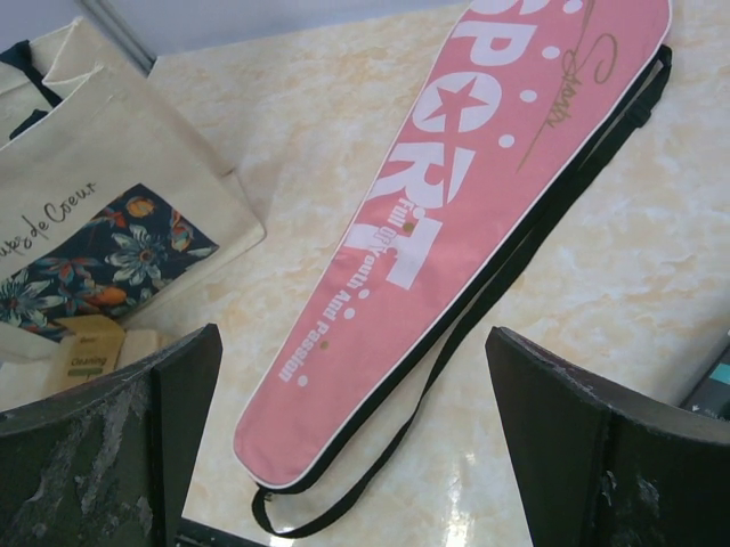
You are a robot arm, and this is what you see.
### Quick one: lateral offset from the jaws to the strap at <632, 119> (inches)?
right: 11.0

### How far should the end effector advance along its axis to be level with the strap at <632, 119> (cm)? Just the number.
33.3

